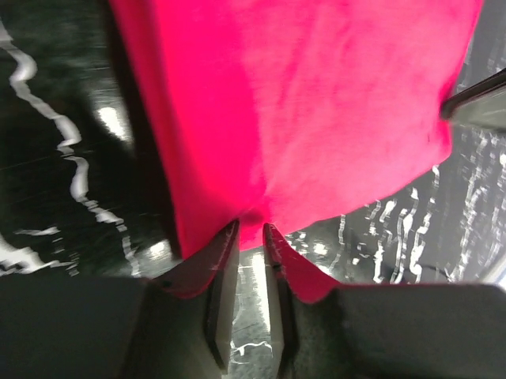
Is the pink cloth at column 292, row 110 located at the right of the gripper, in this picture? Return JSON. Answer: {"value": true}
Would moving the gripper 24 mm in its pointing direction leave it still before the pink cloth at column 292, row 110? Return JSON. Answer: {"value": true}
